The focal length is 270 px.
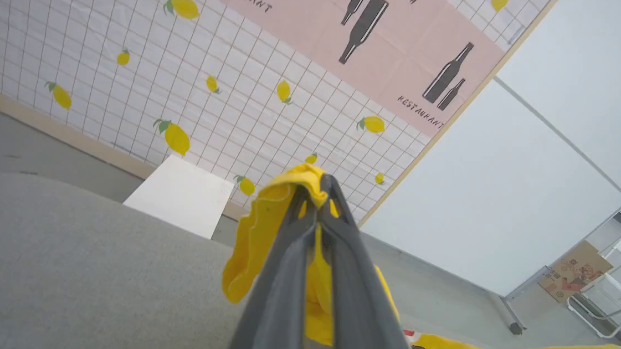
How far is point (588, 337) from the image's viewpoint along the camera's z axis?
195.4 centimetres

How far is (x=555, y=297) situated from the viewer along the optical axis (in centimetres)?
214.2

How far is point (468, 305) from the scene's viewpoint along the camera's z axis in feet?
4.724

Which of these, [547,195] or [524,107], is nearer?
[524,107]

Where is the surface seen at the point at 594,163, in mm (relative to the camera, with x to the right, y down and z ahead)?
(1246, -48, 1144)

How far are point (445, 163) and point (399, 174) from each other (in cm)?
33.8

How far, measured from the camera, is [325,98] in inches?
30.21

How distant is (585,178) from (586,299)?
171.6 cm

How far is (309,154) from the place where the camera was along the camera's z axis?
2.808ft

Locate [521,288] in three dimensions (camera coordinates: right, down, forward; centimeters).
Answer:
(119.9, 65.2, 153.0)

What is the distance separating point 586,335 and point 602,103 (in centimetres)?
199.7

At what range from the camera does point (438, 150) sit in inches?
42.56

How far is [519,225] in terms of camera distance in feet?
4.298

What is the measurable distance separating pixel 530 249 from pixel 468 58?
47.59 inches

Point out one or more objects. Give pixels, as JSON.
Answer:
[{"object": "cardboard box", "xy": [577, 268]}]

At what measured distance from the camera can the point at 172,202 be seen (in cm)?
71.1

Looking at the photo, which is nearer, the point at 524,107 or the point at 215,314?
the point at 215,314
